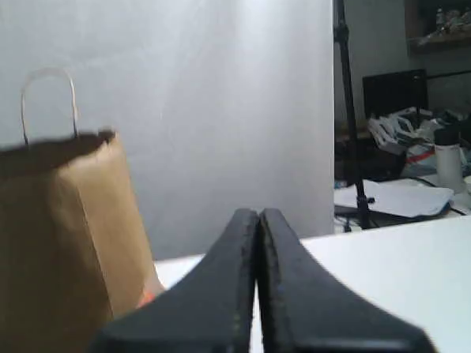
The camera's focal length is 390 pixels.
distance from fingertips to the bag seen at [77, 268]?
About 285 millimeters from the bag.
